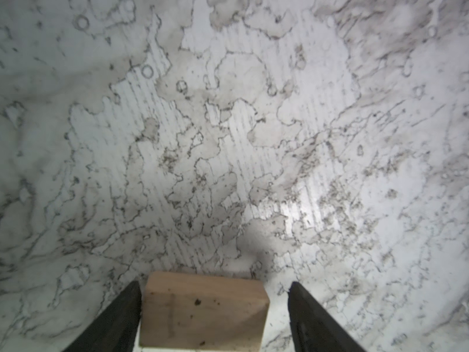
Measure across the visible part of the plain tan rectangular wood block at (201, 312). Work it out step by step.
Real size ≈ 5.7 cm
Edges: (141, 308), (265, 317)
Size in pixels = √((265 − 141)² + (317 − 308)²) = 124 px
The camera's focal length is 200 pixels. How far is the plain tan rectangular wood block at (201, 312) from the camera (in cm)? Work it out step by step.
Depth = focal length × real size ÷ size in pixels = 200 × 5.7 ÷ 124 = 9.2 cm
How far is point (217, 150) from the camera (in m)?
0.096
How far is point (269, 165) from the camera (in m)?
0.099
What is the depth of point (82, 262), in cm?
9.7
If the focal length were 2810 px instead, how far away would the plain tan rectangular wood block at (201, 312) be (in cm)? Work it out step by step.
Depth = focal length × real size ÷ size in pixels = 2810 × 5.7 ÷ 124 = 129.2 cm
